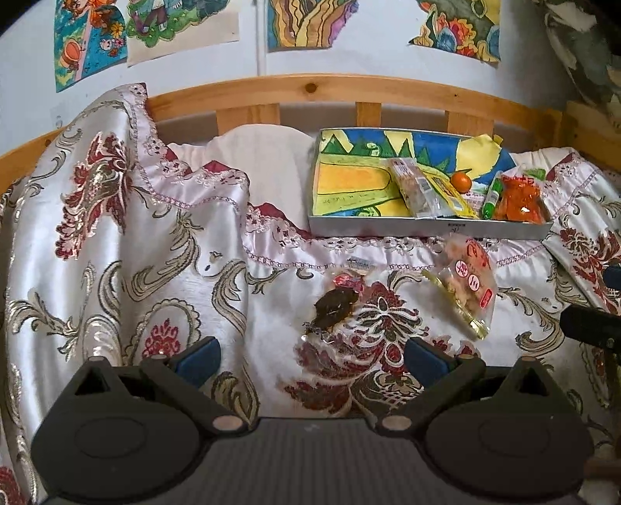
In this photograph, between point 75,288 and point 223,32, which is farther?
point 223,32

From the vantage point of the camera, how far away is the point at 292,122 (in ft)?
1.594

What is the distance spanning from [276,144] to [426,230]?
0.276m

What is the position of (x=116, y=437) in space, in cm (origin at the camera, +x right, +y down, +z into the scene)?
(-4.5, 3.9, 4.6)

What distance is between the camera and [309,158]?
449 millimetres

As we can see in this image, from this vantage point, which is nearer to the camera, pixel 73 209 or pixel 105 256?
pixel 105 256

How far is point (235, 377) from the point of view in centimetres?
14.8

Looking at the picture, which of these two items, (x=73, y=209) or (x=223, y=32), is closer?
(x=73, y=209)

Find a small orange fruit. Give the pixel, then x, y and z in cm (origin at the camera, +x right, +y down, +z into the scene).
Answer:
[461, 181], at (22.3, -13.1, 37.6)

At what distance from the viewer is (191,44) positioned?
0.409 meters

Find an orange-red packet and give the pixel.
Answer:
(520, 200)

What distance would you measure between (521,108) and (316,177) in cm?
50.8

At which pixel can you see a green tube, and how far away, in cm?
(491, 198), 34.4 cm

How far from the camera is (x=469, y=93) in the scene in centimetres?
43.2

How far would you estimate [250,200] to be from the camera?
37.9cm

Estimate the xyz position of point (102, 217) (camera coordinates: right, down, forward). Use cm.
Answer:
(-17.2, -4.3, 18.6)

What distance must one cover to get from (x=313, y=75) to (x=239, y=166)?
0.222m

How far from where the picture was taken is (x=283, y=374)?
202 mm

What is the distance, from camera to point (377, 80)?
43.1 centimetres

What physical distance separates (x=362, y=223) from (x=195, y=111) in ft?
1.269
